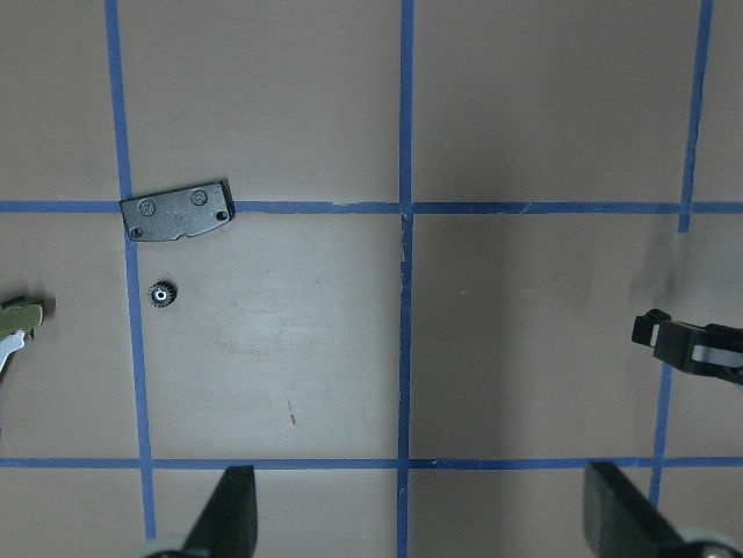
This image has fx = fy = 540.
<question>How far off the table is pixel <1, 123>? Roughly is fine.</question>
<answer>0 millimetres.</answer>
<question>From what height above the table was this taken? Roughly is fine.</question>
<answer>468 millimetres.</answer>
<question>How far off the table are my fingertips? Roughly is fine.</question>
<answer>321 millimetres.</answer>
